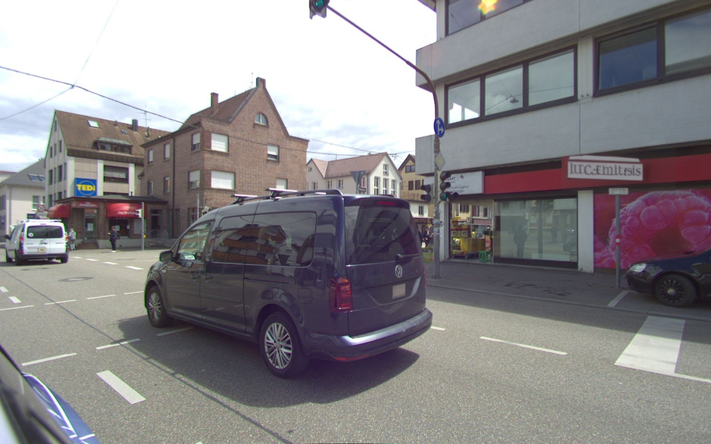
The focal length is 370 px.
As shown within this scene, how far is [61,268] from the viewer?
47.7 feet

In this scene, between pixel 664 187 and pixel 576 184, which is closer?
pixel 664 187

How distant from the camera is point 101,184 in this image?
140 ft

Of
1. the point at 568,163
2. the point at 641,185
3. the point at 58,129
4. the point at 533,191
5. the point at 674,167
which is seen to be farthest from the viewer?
the point at 58,129

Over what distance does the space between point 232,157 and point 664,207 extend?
27.9 meters

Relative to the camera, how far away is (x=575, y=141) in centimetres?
1112

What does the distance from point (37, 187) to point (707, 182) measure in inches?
2850

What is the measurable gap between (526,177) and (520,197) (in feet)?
2.57

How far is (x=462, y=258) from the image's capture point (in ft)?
10.9

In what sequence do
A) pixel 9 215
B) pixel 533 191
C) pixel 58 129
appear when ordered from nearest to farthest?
pixel 533 191 → pixel 58 129 → pixel 9 215

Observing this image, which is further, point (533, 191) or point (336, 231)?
point (533, 191)

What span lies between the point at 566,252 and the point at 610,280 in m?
3.75

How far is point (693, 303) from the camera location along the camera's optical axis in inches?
267

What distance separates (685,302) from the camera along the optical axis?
6.94 meters

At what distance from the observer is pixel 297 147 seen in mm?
35725

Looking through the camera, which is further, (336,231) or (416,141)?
(416,141)

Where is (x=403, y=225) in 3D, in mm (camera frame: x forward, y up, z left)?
(2975, -40, -427)

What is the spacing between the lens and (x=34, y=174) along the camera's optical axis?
56.7 m

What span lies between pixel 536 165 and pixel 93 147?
158ft

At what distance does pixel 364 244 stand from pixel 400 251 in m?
0.56

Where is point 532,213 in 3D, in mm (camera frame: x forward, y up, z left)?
(14639, 273, -7221)

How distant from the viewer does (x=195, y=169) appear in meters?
29.6

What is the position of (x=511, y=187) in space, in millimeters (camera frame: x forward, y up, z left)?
(12764, 1116, -5572)
